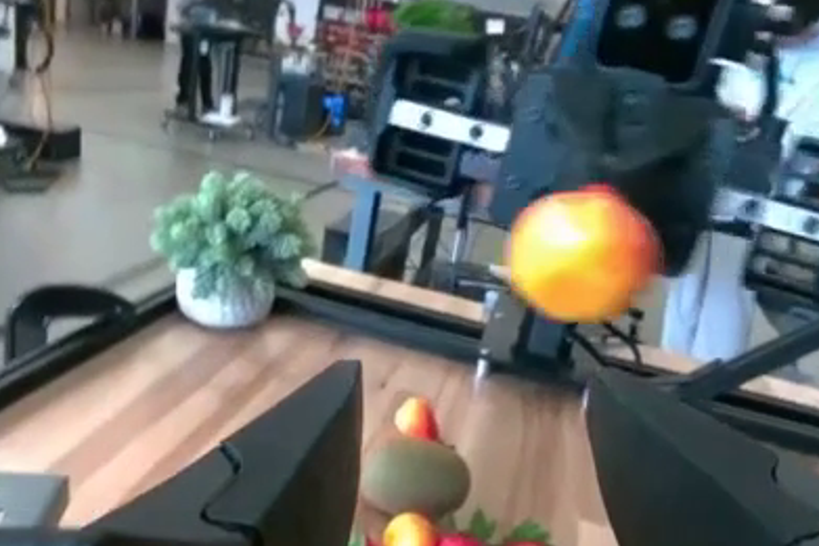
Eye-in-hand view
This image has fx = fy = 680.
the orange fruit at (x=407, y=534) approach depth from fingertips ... 23.2 cm
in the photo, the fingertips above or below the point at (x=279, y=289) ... below
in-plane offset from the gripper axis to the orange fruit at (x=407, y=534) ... 1.5 cm to the left, 22.0 cm down
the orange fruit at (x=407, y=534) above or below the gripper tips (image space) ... below
